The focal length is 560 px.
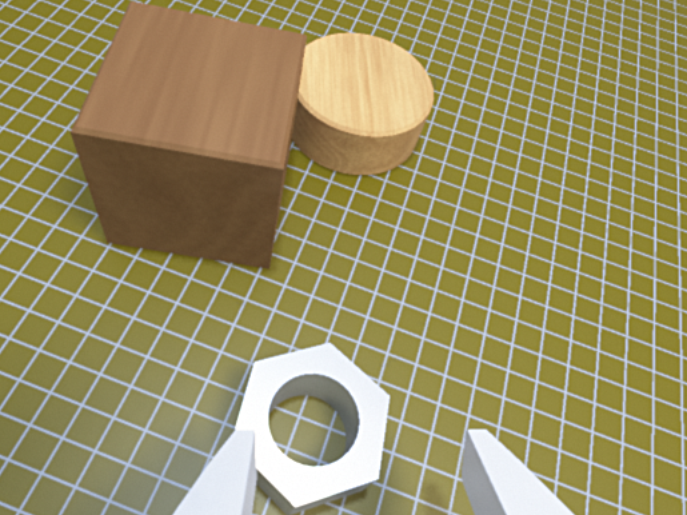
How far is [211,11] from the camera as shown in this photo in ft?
0.701

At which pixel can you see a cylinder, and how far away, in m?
(360, 103), 0.173 m

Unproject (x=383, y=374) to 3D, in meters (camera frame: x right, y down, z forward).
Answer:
(0.011, 0.031, 0.150)

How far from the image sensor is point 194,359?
5.59 inches

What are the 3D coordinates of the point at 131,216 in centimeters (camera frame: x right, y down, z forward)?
(-5.5, -1.0, 14.2)

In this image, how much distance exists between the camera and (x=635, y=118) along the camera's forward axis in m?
0.225

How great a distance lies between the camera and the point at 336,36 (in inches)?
7.37

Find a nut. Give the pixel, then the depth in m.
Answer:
(351, 407), 0.131 m

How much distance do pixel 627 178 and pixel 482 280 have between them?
0.256ft

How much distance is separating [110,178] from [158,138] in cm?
1.9

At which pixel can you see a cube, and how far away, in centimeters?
(191,134), 12.1 centimeters

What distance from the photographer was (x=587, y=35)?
0.249 metres

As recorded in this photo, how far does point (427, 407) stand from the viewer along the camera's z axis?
0.147m

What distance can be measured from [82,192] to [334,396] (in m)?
0.095

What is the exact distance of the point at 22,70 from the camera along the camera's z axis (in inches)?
7.15

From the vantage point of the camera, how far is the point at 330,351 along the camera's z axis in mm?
132
